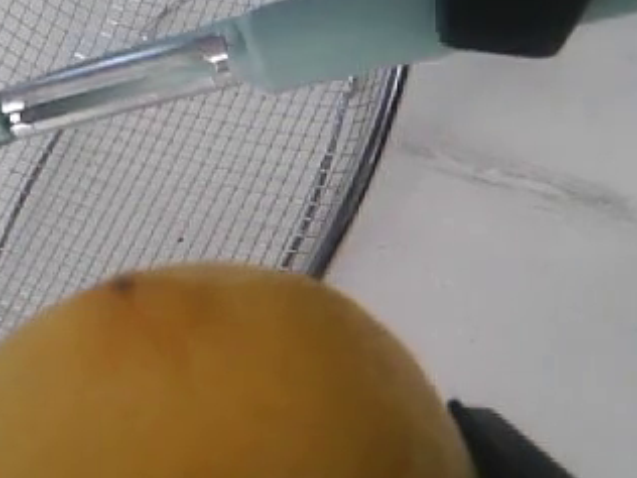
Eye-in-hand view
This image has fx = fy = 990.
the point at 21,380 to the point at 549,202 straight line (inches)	10
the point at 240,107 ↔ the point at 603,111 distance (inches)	5
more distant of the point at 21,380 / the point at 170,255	point at 170,255
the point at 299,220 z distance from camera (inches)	13
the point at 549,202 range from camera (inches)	13
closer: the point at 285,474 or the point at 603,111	point at 285,474
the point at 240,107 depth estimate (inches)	15
